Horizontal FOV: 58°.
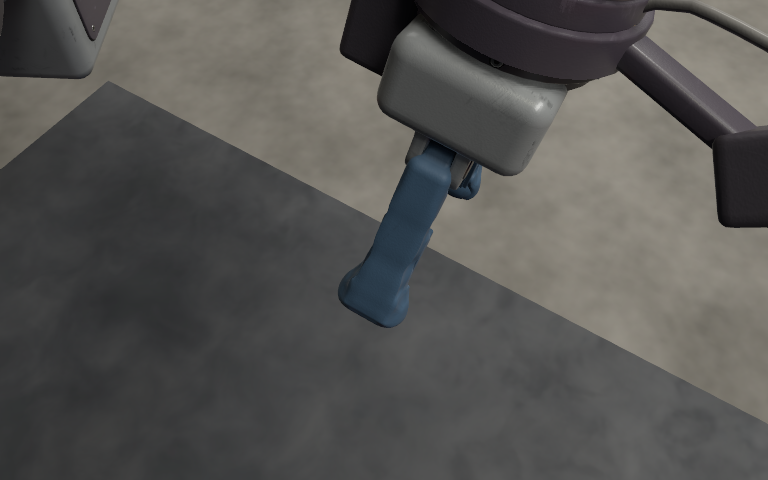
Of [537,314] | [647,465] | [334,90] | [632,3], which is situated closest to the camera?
[632,3]

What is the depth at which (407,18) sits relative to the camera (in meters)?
0.20

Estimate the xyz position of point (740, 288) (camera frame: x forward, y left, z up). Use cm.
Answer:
(145.5, -74.9, -10.2)

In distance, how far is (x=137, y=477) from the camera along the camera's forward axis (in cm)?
47.9

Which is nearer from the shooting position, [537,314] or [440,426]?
[440,426]

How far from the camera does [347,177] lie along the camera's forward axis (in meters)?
1.60

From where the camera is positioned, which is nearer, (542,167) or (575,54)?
(575,54)

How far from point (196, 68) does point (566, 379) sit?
4.953 ft

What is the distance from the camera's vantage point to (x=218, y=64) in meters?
1.80

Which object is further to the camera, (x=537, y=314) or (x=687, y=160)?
(x=687, y=160)

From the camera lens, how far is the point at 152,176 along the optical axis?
62.5 centimetres

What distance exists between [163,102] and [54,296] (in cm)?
125.7

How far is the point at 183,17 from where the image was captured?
6.219 ft

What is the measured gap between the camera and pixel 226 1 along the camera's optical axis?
1.94m

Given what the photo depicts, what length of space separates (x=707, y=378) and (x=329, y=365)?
1.07m

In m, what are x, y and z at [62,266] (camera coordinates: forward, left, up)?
(0.571, 0.265, -0.022)

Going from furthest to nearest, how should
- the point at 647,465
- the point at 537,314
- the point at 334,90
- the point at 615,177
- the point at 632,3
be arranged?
the point at 334,90, the point at 615,177, the point at 537,314, the point at 647,465, the point at 632,3

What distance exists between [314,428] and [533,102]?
37.5cm

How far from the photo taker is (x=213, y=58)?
1808 millimetres

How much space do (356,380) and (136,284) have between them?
0.649ft

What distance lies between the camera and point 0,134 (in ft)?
5.41

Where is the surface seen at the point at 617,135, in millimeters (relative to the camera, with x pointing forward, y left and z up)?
(1687, -569, 255)

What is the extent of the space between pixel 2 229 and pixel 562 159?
4.275 feet
